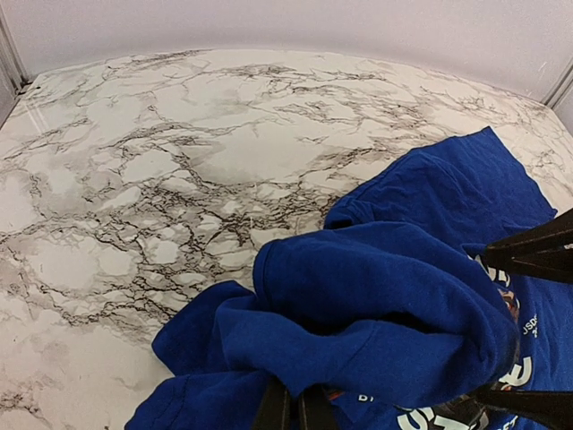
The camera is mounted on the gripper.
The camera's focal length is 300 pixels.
Using depth, how far is the point at (511, 33) from the point at (329, 55)? Report lengths in centimeters. Roughly is fine. Digits only.
=> 40
What's the depth to the point at (511, 33)? Report lengths in centimeters. Roughly is fine. Digits only.
=> 42
camera to the point at (329, 55) distance pls
Report lengths in centimeters. Roughly is fine. Digits only.
=> 43
